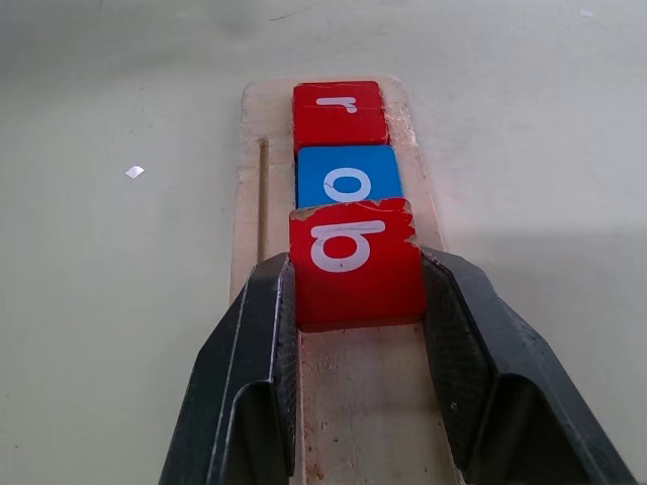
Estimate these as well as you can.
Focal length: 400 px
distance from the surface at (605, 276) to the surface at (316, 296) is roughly 8 centimeters
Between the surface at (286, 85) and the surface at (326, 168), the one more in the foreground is the surface at (326, 168).
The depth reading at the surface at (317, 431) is 9 centimeters.
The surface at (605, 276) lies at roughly 11 centimeters from the camera.
